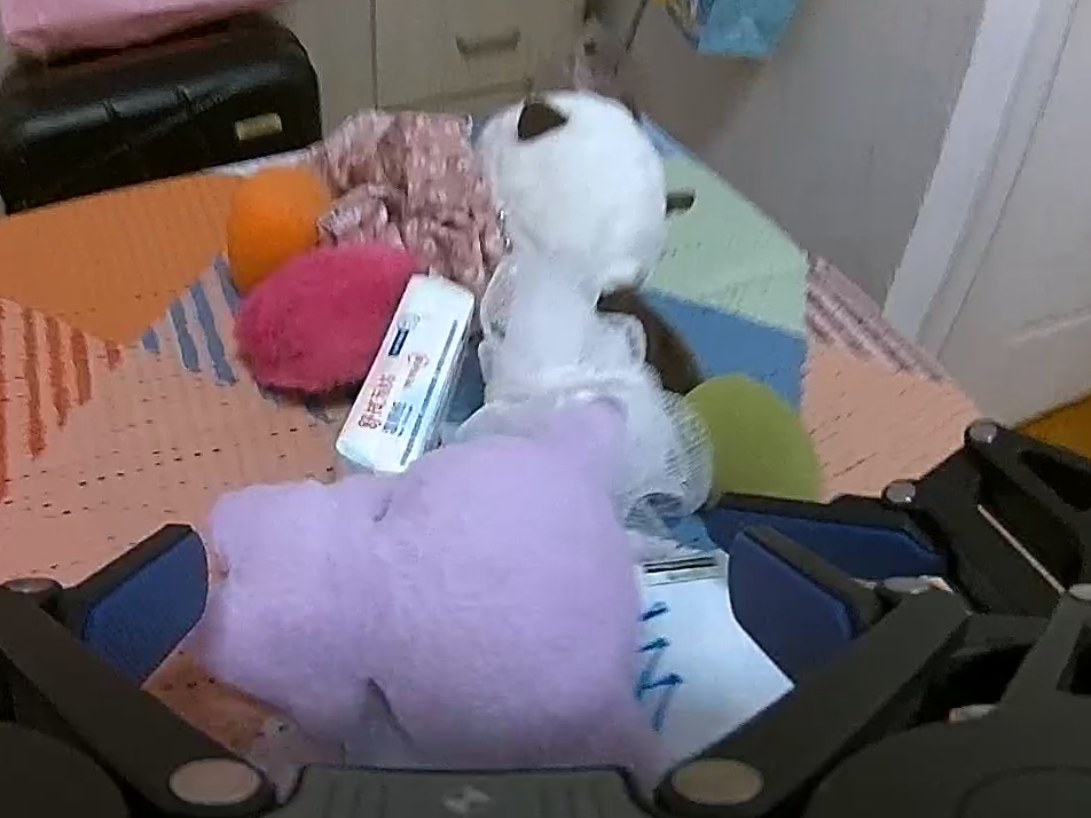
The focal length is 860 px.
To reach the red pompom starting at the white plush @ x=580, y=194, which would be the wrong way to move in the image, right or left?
right
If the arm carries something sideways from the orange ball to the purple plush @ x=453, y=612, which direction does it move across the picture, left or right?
right
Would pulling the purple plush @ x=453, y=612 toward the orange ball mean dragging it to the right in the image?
no
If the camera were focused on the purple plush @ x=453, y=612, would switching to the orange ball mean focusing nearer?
no
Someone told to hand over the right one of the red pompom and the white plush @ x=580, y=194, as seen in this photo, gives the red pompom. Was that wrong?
yes
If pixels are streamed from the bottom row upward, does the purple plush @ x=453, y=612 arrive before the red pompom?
yes
